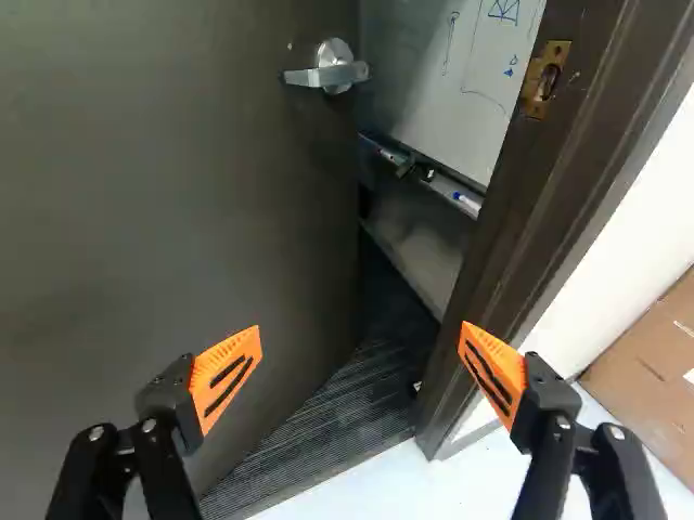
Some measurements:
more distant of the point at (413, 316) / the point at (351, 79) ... the point at (413, 316)
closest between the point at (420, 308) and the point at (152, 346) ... the point at (152, 346)
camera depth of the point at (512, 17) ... 55.6 cm
